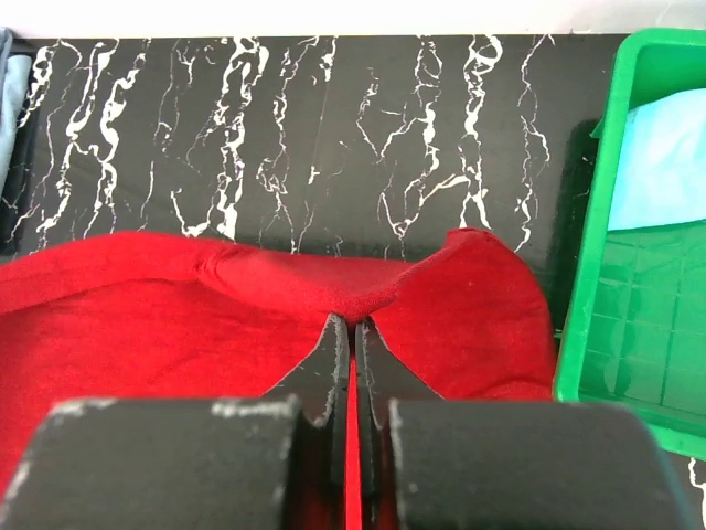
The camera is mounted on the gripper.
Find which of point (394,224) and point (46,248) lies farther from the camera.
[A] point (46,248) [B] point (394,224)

[A] point (46,248)

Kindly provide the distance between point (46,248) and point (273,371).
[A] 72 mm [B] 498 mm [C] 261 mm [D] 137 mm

[C] 261 mm

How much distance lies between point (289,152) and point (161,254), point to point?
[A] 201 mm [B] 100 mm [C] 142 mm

[C] 142 mm

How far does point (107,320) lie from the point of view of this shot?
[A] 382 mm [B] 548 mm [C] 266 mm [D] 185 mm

[A] 382 mm

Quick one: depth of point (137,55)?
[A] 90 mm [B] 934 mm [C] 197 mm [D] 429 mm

[D] 429 mm

